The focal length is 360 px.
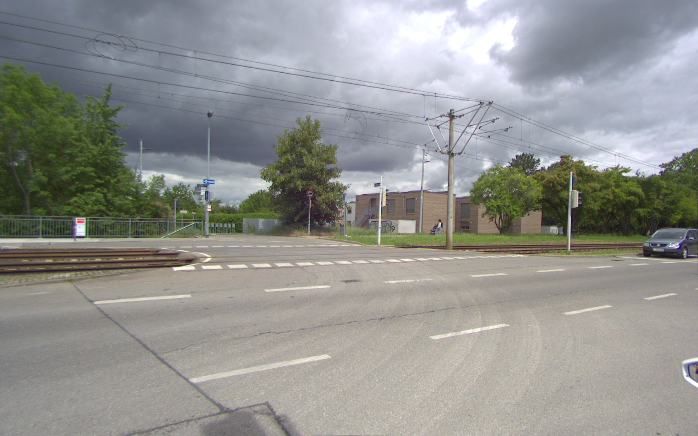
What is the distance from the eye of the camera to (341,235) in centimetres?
2326

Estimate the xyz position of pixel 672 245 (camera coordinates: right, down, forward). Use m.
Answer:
(17.19, 1.27, 19.15)

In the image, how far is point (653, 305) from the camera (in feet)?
21.9

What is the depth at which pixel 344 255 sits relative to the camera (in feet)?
42.0

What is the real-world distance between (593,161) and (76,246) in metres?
43.8

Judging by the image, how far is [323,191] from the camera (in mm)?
28215

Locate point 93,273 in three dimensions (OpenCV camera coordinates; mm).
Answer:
(-5914, 1171, 8219)

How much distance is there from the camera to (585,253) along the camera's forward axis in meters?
17.7

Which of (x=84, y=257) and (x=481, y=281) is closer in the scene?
(x=481, y=281)

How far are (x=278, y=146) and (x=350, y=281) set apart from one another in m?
23.0

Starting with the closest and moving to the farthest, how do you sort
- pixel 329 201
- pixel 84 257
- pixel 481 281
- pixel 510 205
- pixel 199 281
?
pixel 199 281 → pixel 481 281 → pixel 84 257 → pixel 329 201 → pixel 510 205

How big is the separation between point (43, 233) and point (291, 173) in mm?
16267

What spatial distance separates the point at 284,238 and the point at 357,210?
134ft

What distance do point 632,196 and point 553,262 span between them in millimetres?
40157

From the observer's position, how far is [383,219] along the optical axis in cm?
4587

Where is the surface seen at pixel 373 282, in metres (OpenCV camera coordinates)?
(0.51, 1.40, 8.37)

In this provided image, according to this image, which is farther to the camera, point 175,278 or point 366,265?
point 366,265

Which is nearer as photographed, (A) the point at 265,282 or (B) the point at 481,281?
(A) the point at 265,282

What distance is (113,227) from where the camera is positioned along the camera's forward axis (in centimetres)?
2377

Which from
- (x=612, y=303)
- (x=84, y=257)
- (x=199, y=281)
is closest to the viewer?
(x=612, y=303)

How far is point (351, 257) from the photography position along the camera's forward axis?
41.3ft

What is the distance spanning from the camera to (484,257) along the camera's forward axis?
14.2 metres

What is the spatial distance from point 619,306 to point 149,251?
14.3 m
